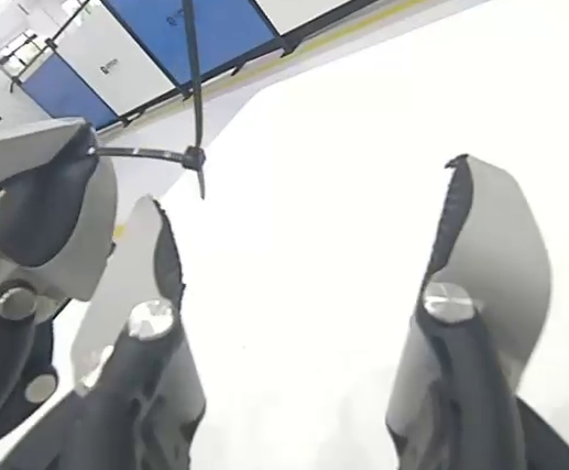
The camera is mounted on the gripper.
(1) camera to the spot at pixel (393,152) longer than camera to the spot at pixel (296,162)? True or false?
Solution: false
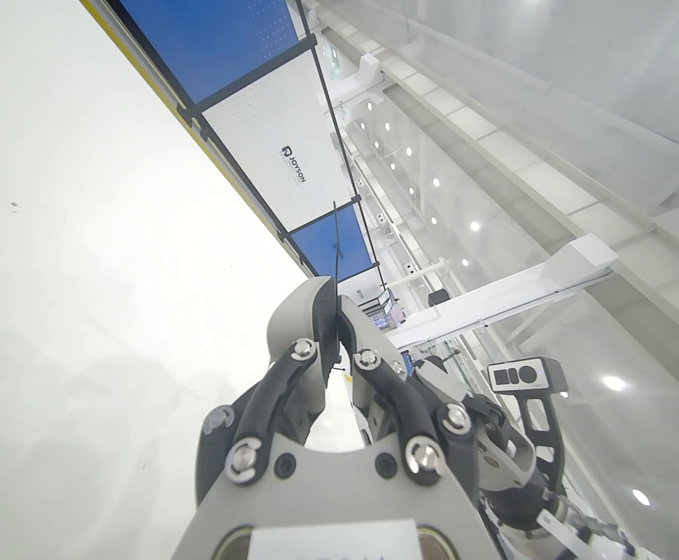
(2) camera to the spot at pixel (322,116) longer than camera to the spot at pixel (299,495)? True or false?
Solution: true
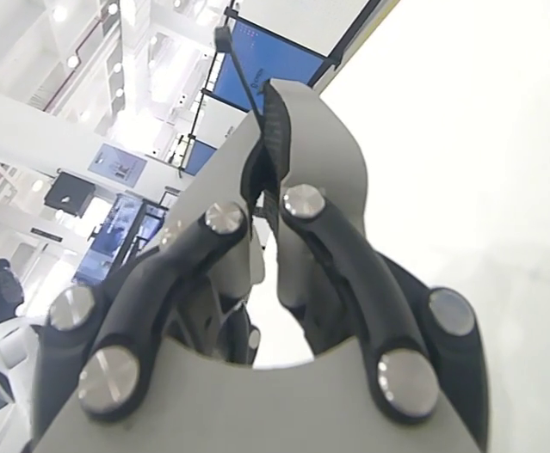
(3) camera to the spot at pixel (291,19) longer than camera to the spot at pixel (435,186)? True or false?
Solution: true
